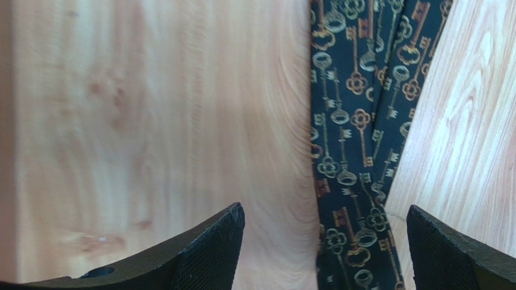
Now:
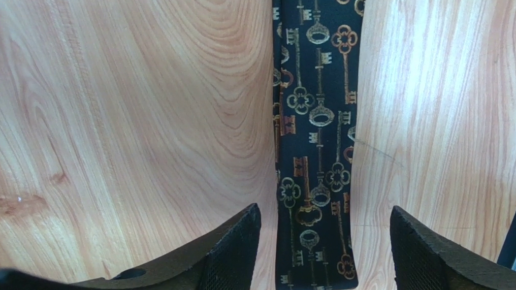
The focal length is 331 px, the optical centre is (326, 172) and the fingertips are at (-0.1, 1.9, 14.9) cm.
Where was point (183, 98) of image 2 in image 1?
[269, 171]
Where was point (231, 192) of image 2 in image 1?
[289, 250]
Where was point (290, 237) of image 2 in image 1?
[345, 280]
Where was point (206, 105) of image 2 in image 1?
[286, 179]
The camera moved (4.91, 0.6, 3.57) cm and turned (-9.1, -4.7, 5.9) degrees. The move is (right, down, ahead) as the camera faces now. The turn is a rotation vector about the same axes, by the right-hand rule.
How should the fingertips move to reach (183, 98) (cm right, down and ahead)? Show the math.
In image 1: (269, 171)
Lens distortion: small
Without the rotation = (269, 171) rotated by (9.1, 4.7, -5.9) degrees = (294, 123)
Shift in x = 294 - 183 = 111 px
Pixels from centre = 294 - 326 = -32 px
Depth = (focal length · move right - pixels from centre · move ahead) / shift = (331 · 4.91 - (-32) · 3.57) / 111 = (1625.21 - (-114.24)) / 111 = 1739.45 / 111 = 15.7 cm
Right of the camera = (x - centre x) · depth / focal length = (183 - 326) · 15.7 / 331 = -6.8 cm
Down from the camera = (y - centre y) · depth / focal length = (98 - 172) · 15.7 / 331 = -3.5 cm
Offset = (right, down, depth) - fingertips = (-6.8, -3.5, 15.7) - (-0.1, 1.9, 14.9) = (-6.7, -5.4, 0.8) cm
Between the fingers? no
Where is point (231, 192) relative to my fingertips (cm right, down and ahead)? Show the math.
In image 1: (289, 250)
Lens distortion: small
Without the rotation = (289, 250) rotated by (9.1, 4.7, -5.9) degrees = (322, 198)
Shift in x = 322 - 231 = 91 px
Pixels from centre = 322 - 326 = -4 px
Depth = (focal length · move right - pixels from centre · move ahead) / shift = (331 · 4.91 - (-4) · 3.57) / 91 = (1625.21 - (-14.28)) / 91 = 1639.49 / 91 = 18.0 cm
Right of the camera = (x - centre x) · depth / focal length = (231 - 326) · 18.0 / 331 = -5.2 cm
Down from the camera = (y - centre y) · depth / focal length = (192 - 172) · 18.0 / 331 = 1.1 cm
Offset = (right, down, depth) - fingertips = (-5.2, 1.1, 18.0) - (-0.1, 1.9, 14.9) = (-5.1, -0.8, 3.1) cm
Between the fingers? no
